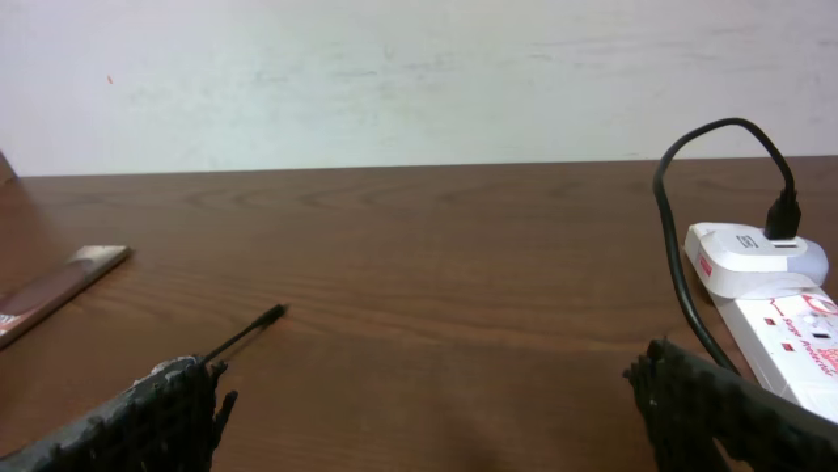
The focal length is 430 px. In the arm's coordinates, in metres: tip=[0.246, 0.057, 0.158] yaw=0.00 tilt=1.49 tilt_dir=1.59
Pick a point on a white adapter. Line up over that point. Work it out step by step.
White adapter: at (761, 274)
Where the gripper would land: below the picture
Gap right in the picture ~ 0.223 m
Gap up in the picture ~ 0.176 m
Picture right, in the arm's axes = (cos(yaw), sin(yaw)) = (cos(0.00), sin(0.00)) = (1.000, 0.000)
Picture up, in the arm's axes = (-sin(yaw), cos(yaw)) = (0.000, 1.000)
Move = gap right * picture right + gap up * picture up = 0.223 * (1.000, 0.000) + 0.176 * (0.000, 1.000) = (0.223, 0.176) m
Target = tip + move = (0.246, 0.057) + (0.223, 0.176) = (0.469, 0.233) m
Length of the move = sqrt(0.223**2 + 0.176**2) = 0.284 m
Lined up already (within 0.02 m)? 0.284 >= 0.02, so no
